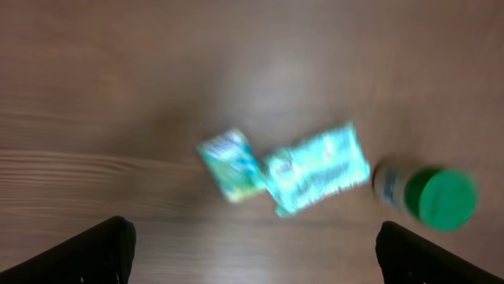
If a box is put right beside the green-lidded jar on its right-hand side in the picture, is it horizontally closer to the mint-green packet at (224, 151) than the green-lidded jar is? No
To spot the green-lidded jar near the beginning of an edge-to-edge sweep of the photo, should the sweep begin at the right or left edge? Right
